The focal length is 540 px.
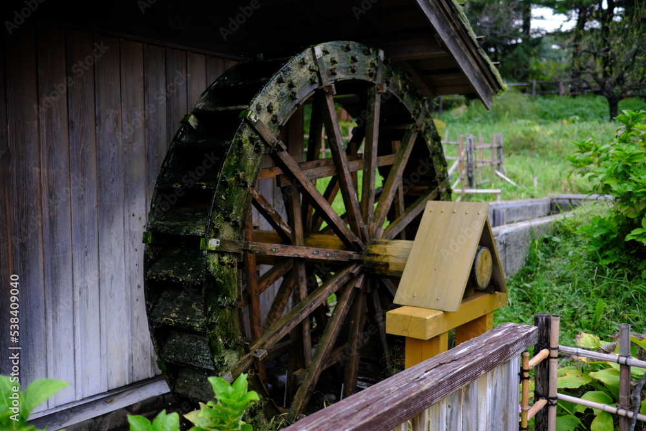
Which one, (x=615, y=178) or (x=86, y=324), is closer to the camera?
(x=86, y=324)

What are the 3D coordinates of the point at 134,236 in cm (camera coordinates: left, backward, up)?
(129, -368, -15)

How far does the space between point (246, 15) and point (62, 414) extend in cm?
307

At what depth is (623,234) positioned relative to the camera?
16.4 ft

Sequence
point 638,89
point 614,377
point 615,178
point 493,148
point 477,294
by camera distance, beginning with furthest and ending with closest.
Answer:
1. point 638,89
2. point 493,148
3. point 615,178
4. point 477,294
5. point 614,377

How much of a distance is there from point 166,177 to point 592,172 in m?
3.91

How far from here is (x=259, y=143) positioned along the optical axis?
3238 mm

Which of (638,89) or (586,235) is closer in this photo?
(586,235)

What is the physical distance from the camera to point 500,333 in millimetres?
2445

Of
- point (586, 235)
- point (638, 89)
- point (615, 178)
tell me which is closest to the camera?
point (615, 178)

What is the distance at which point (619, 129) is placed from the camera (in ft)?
16.1

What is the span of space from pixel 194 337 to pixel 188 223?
0.66 metres

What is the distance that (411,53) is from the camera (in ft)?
14.4

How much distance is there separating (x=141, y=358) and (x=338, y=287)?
4.78 feet

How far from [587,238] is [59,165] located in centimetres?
525

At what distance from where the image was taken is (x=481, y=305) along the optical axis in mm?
3834

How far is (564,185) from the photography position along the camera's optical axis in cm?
1018

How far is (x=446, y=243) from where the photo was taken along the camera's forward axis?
367 cm

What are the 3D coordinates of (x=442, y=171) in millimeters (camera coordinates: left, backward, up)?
(-1131, -5098, 417)

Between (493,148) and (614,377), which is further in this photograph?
(493,148)

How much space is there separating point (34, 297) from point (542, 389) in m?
2.84

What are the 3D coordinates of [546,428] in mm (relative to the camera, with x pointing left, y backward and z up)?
(-1182, -2836, -1122)

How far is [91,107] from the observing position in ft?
11.0
